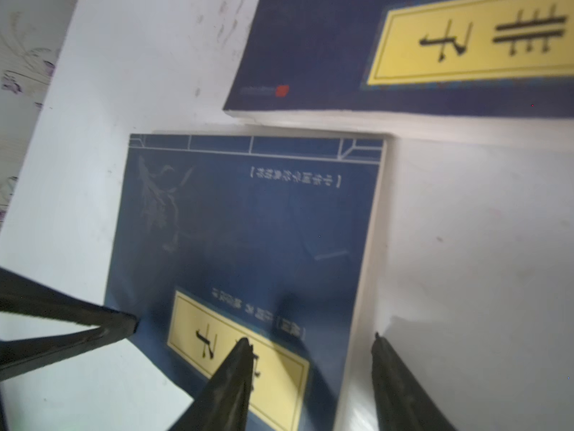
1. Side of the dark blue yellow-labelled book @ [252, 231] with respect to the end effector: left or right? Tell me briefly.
Left!
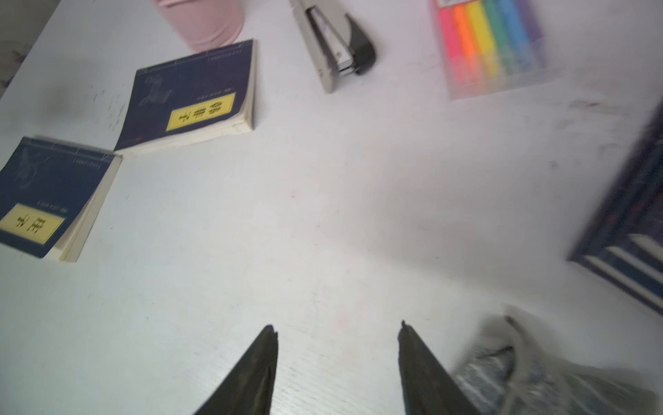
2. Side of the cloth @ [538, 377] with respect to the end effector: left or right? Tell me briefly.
Right!
